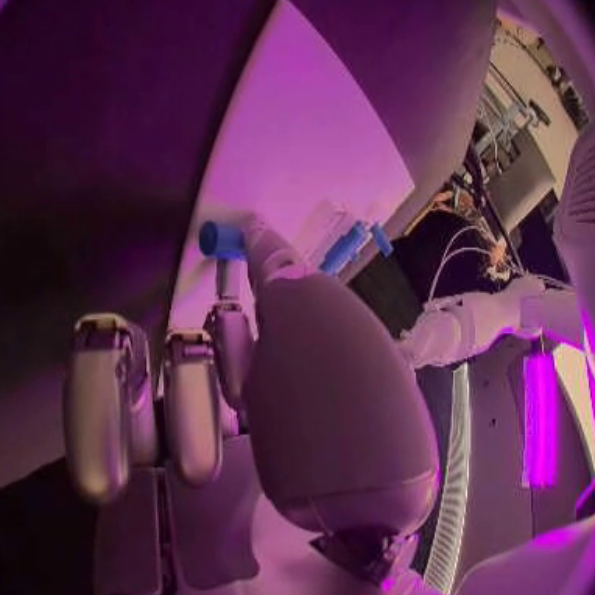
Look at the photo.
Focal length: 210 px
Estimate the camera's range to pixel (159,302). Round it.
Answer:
12 centimeters
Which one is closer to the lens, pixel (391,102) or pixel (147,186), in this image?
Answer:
pixel (147,186)
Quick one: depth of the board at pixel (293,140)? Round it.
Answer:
9 centimeters
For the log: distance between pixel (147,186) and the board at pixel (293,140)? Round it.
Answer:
7 centimeters
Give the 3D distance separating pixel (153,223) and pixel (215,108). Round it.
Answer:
5 centimeters
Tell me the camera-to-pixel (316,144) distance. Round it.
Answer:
11 centimeters
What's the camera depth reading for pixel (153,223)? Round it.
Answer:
8 centimeters
